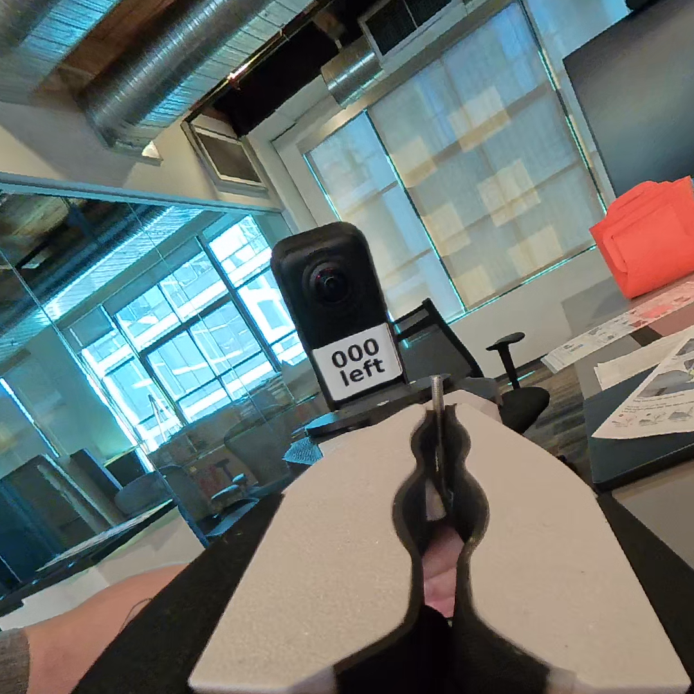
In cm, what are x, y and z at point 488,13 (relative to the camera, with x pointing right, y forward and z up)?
(122.0, 465.6, 262.0)

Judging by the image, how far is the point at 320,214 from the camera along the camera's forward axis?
5.281 meters

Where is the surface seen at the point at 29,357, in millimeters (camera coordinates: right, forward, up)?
(-2626, 5063, -189)

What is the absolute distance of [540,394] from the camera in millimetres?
2400

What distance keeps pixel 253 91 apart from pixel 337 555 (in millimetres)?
5207

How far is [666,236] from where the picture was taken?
60.14 inches

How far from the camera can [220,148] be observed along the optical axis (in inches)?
186.87

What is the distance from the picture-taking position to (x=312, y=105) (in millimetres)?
5040

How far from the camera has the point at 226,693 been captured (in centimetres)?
6.0

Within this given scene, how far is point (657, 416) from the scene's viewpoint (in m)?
0.610

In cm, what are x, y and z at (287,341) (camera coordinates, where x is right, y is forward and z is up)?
(-50.2, 522.6, -1.5)

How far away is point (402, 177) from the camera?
515.2cm

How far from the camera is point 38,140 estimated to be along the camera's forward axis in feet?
10.505
